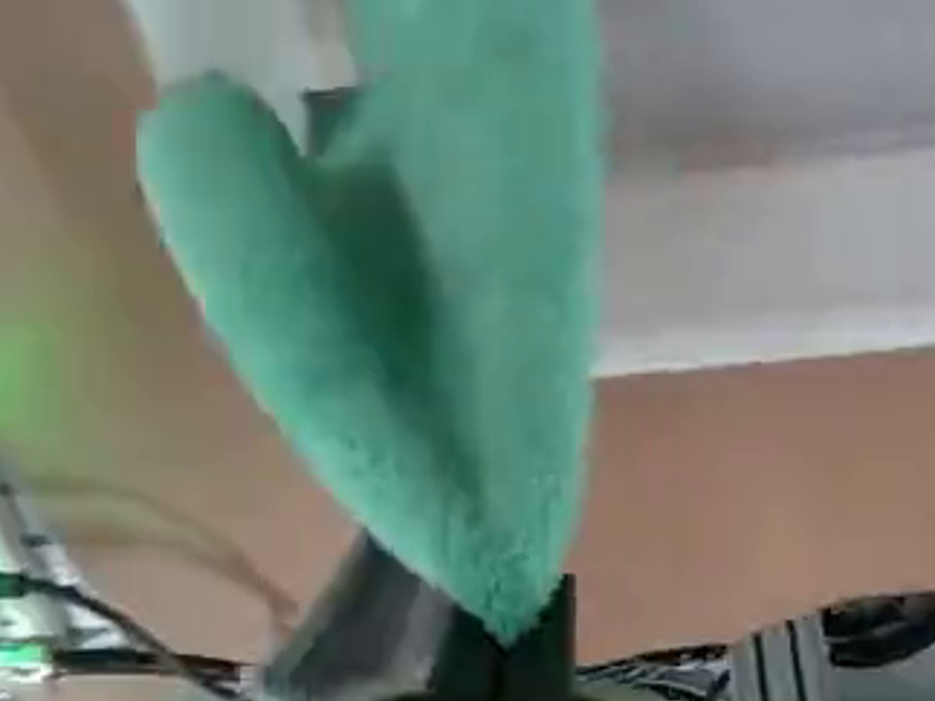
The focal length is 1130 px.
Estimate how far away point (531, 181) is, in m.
0.17
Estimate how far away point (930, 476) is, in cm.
52.9
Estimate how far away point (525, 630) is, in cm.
13.4
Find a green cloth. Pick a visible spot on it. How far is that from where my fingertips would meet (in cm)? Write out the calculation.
Where the fingertips would meet: pixel (521, 630), depth ≈ 15.6 cm
Green cloth: pixel (392, 276), depth ≈ 16.7 cm
Ahead = object depth - fingertip depth = 16.7 - 15.6 = 1.1 cm
Right of the fingertips ≈ -2.0 cm
Down from the fingertips ≈ -4.9 cm
Distance = sqrt(ahead^2 + right^2 + down^2) = sqrt(1.1^2 + (-2.0)^2 + (-4.9)^2) = 5.4 cm
